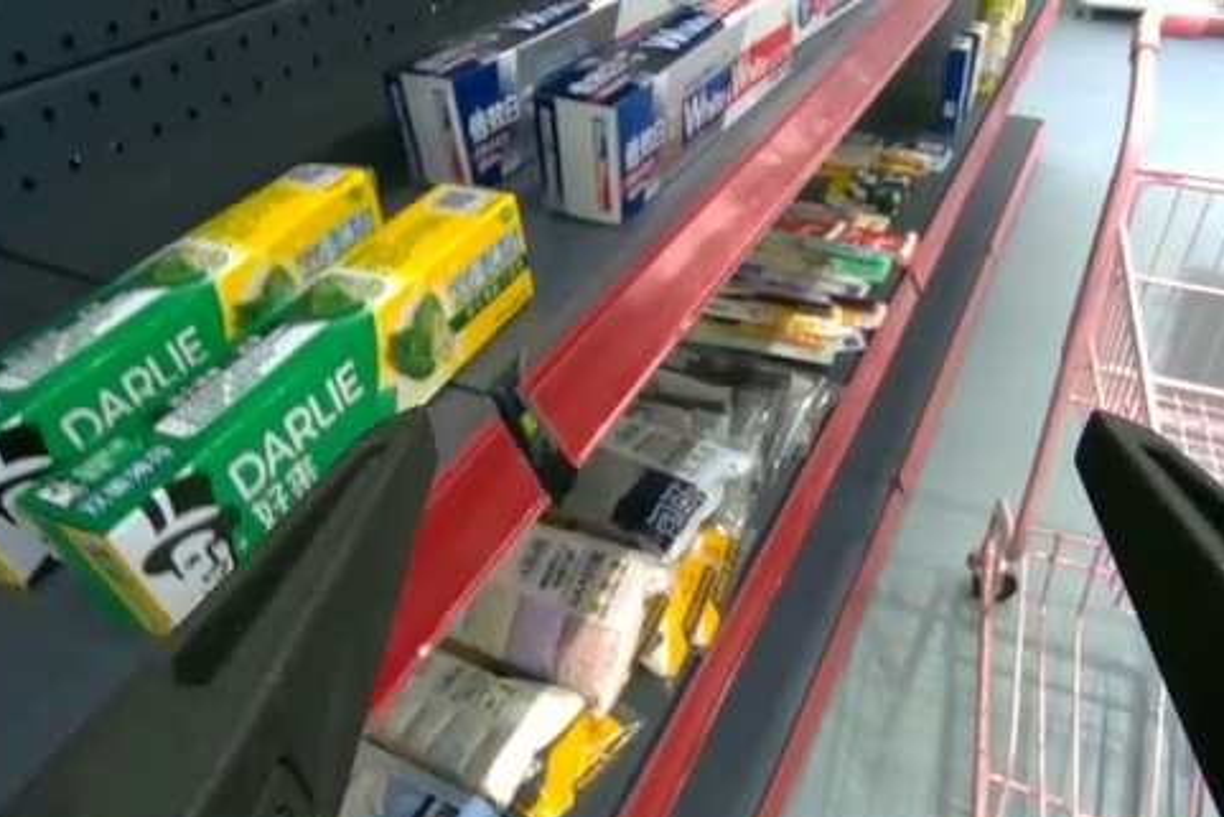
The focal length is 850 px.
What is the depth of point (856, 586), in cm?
124.5
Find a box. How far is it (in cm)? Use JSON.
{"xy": [166, 507], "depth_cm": 21.1}
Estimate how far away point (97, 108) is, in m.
0.442
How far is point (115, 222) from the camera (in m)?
0.439
